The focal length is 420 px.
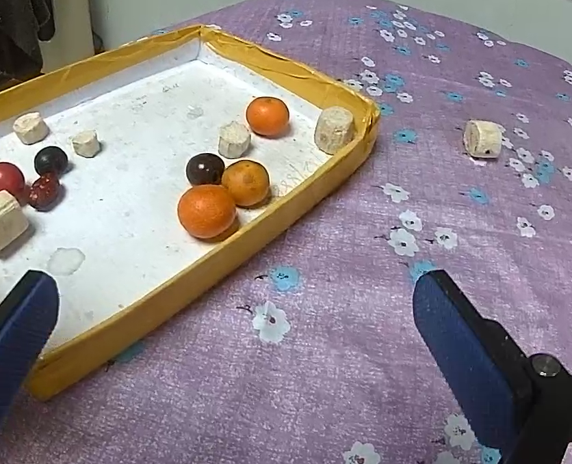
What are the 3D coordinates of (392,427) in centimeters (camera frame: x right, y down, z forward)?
(5.4, 9.8, 18.9)

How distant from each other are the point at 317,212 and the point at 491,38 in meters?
0.525

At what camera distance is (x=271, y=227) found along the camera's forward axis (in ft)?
0.788

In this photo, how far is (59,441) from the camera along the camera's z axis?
16.0cm

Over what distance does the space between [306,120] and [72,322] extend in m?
0.251

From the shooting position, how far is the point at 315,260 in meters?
0.256

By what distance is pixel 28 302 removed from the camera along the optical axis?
0.086 metres

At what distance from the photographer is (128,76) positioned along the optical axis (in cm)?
35.4

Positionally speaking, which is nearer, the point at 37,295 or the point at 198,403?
the point at 37,295

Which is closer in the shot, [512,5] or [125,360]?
[125,360]

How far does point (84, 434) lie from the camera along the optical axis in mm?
166

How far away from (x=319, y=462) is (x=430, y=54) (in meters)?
0.509

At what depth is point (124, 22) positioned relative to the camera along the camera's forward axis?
175.5 cm

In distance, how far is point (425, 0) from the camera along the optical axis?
1128 mm

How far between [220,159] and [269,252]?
0.076m

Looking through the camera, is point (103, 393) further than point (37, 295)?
Yes

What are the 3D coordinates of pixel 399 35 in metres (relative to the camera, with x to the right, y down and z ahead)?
(0.164, -0.265, 0.524)

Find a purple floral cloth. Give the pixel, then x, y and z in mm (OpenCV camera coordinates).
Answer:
(375, 251), at (58, 14, 266)
